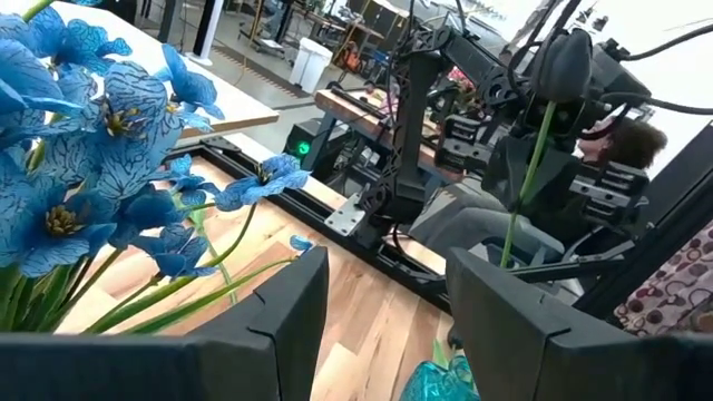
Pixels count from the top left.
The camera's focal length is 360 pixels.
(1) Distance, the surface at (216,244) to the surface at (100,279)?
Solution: 15.1 centimeters
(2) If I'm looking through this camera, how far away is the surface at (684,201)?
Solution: 47.6 centimeters
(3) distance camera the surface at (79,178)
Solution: 9.6 centimeters
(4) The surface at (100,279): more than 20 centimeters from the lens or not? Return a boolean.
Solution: True
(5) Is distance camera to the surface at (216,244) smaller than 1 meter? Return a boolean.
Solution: True
